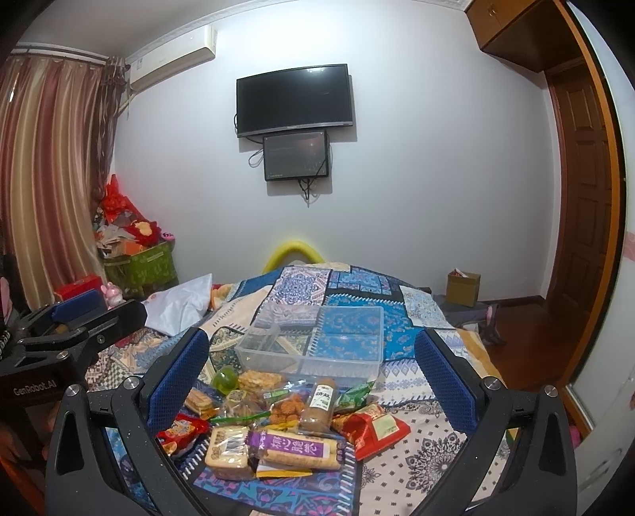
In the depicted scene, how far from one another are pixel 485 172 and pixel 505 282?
2.776ft

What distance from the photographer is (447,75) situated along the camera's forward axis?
107.8 centimetres

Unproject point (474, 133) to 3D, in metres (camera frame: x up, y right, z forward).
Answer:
(0.856, 1.077, 1.184)

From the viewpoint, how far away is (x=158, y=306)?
97.0 centimetres

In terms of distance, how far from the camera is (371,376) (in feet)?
1.173

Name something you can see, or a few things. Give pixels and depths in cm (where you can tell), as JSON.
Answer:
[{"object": "clear plastic box", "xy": [318, 341]}, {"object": "green jelly cup", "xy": [224, 377], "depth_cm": 37.8}, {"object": "purple-labelled biscuit pack", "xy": [302, 449], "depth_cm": 22.8}, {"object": "square biscuit pack", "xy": [230, 451], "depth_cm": 22.1}, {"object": "white plastic bag", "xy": [183, 304], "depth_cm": 96.4}, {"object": "cardboard box", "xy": [462, 288], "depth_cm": 122.0}]

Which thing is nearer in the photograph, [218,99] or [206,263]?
[218,99]

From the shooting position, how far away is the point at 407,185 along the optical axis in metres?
1.374

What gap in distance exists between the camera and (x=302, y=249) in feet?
5.155

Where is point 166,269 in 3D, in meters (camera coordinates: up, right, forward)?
(-0.046, -1.086, 1.628)

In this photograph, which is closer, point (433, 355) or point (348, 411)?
point (433, 355)

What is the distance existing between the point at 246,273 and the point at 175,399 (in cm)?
168.1

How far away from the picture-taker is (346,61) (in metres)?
1.168

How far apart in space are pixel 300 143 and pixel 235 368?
1.255 meters

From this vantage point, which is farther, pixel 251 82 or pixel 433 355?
pixel 251 82

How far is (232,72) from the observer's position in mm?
1275

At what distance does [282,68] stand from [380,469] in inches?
73.56

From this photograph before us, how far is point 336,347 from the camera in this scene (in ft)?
1.577
